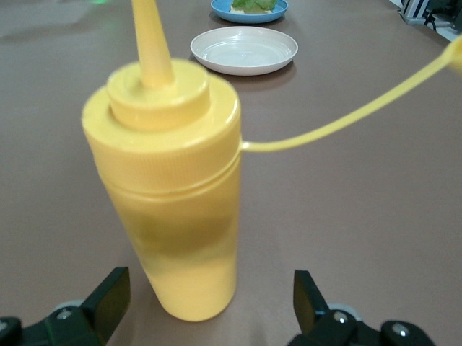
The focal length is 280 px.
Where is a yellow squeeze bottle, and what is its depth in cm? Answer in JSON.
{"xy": [161, 125], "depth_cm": 9.8}
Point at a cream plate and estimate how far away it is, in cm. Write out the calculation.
Position in the image: (238, 50)
Opposite edges: (191, 50), (297, 50)
Size in pixels = 297 − 191 = 106 px
Actual size ≈ 19.6 cm
Depth = focal length × actual size ÷ size in pixels = 280 × 19.6 ÷ 106 = 51.8 cm
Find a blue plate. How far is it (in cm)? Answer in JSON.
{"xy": [225, 14], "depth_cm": 66.1}
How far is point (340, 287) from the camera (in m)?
0.217
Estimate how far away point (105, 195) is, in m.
0.286
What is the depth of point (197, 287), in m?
0.163
